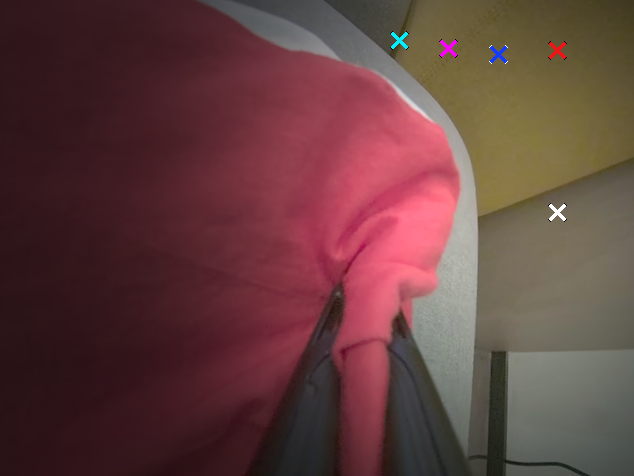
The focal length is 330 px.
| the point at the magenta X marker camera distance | 0.360 m |
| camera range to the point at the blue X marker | 0.327 m |
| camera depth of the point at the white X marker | 0.458 m |
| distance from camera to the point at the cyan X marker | 0.429 m |
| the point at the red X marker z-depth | 0.299 m |
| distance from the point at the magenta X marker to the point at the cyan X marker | 0.091 m |
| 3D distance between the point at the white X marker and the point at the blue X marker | 0.267 m |
